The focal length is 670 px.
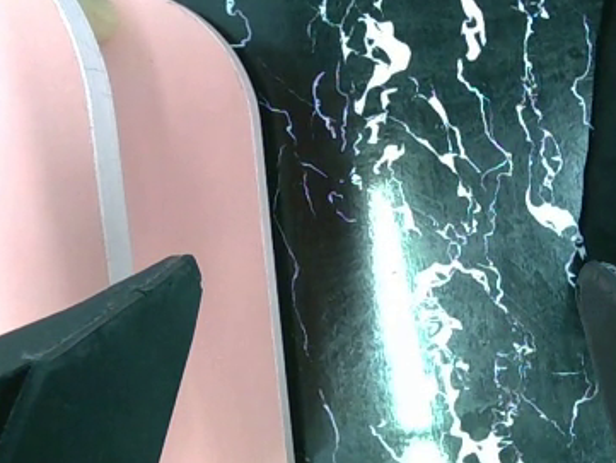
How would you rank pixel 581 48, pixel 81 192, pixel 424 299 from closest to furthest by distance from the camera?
pixel 81 192 → pixel 581 48 → pixel 424 299

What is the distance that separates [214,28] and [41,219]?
19.6cm

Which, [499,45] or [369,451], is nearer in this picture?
[499,45]

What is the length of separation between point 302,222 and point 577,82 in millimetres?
184

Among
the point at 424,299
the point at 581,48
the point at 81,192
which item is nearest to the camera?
the point at 81,192

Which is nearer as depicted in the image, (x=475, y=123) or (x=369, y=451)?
(x=475, y=123)

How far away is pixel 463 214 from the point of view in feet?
1.281

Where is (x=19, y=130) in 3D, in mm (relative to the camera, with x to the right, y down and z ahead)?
(-97, -35, 238)

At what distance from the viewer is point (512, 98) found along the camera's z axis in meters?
0.374

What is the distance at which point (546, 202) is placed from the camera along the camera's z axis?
1.238 ft

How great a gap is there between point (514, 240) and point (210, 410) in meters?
0.209

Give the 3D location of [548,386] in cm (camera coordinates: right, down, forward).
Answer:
(14.5, 9.4, 39.2)

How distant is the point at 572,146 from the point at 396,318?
0.148 m

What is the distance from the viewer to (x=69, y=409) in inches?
3.84

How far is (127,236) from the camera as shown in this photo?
242 millimetres

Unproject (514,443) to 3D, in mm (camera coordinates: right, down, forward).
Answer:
(126, 129, 401)

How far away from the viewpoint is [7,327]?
250 millimetres

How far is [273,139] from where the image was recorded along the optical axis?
41.3 cm

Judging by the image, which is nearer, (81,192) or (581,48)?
(81,192)

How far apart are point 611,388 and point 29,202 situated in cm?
19.7

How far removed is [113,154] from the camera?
23.8cm

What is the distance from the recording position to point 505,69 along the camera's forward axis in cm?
37.3

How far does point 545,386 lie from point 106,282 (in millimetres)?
273
